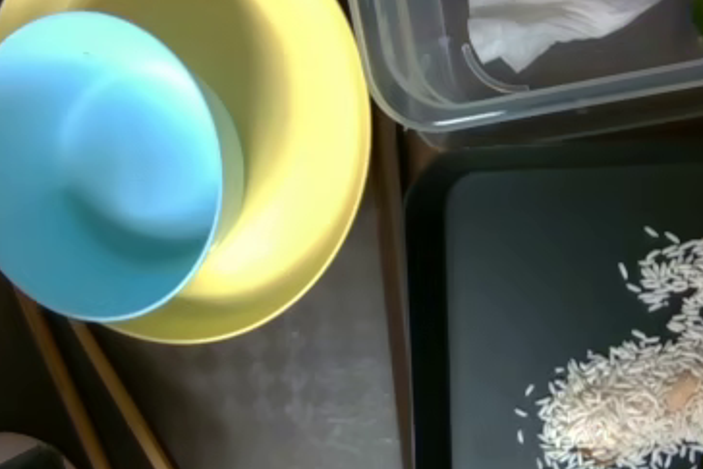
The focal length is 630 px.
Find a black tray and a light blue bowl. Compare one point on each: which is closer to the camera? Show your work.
Black tray: at (528, 217), depth ≈ 25.4 cm
Light blue bowl: at (87, 145), depth ≈ 29.3 cm
Depths: 25.4 < 29.3
Answer: black tray
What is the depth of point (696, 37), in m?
0.215
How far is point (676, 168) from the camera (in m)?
0.237
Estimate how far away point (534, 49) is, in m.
0.224
